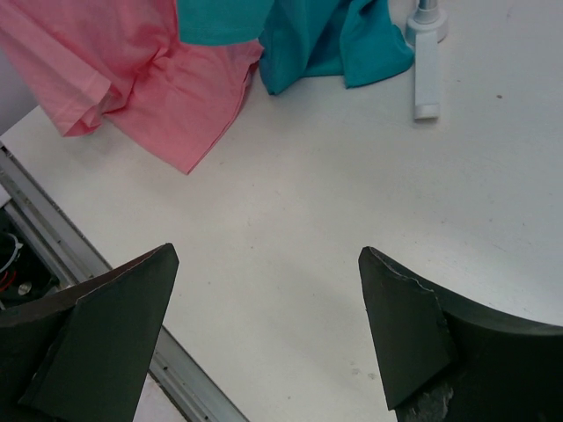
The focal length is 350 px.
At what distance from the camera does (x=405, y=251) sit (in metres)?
0.372

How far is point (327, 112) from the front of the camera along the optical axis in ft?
1.612

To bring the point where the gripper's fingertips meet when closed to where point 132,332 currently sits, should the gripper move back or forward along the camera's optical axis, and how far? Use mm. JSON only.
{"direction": "back", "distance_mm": 41}

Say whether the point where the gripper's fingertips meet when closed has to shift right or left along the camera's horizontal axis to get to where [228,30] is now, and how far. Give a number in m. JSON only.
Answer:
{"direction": "left", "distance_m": 0.043}

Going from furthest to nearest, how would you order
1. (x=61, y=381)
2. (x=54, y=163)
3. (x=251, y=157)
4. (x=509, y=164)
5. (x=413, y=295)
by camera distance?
1. (x=54, y=163)
2. (x=251, y=157)
3. (x=509, y=164)
4. (x=413, y=295)
5. (x=61, y=381)

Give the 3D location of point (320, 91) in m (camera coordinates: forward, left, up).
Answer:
(0.513, -0.058, 0.186)

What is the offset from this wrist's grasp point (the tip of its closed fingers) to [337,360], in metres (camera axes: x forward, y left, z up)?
(0.187, -0.061, -0.125)

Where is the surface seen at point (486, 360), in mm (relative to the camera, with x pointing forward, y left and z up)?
(61, -37, -26)

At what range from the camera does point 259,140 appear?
497 millimetres

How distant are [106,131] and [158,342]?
1.270ft

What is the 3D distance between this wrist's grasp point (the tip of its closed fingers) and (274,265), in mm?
255

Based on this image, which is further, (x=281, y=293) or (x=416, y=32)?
(x=416, y=32)

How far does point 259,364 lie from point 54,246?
36.2 cm

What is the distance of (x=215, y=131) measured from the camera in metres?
0.524

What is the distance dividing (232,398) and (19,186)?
0.520m

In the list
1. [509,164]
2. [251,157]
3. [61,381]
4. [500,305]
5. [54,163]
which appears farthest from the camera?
[54,163]

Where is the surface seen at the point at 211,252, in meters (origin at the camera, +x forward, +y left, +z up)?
(0.428, 0.087, -0.045)

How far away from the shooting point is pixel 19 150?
62.3cm

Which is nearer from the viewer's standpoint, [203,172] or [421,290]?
[421,290]

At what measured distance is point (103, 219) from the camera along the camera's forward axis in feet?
1.626

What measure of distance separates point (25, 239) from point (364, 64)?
559 millimetres

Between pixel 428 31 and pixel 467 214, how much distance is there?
11.23 inches

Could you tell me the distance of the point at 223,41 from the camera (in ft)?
1.057

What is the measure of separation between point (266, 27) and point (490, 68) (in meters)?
0.305

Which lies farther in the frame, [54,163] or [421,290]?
[54,163]

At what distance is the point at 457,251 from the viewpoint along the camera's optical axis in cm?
35.9

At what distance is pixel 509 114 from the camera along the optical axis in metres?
0.421
